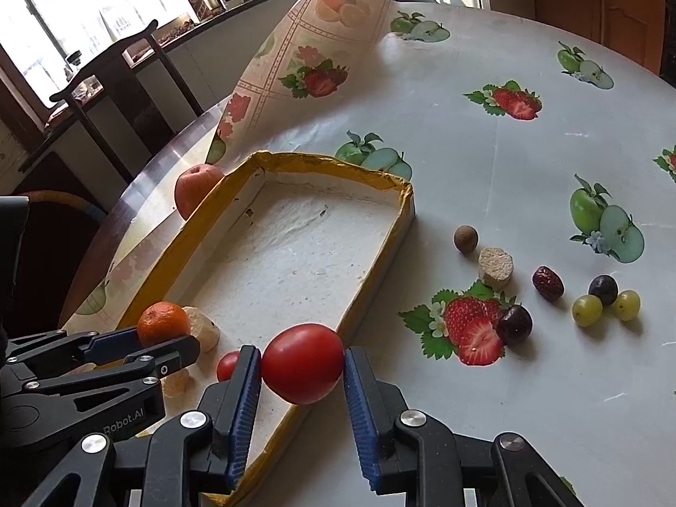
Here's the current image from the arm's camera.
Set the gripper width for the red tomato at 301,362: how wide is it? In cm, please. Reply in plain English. The real width of the red tomato at 301,362 is roughly 2.9 cm.
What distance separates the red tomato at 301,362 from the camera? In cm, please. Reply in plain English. The depth of the red tomato at 301,362 is 11.6 cm.
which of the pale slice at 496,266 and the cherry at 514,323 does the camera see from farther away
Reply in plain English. Comparing the pale slice at 496,266 with the cherry at 514,323, the object at greater depth is the pale slice.
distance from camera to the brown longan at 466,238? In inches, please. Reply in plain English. The camera is separated from the brown longan at 466,238 by 9.8 in.
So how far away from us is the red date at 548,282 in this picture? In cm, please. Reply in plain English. The estimated depth of the red date at 548,282 from the camera is 20.7 cm.
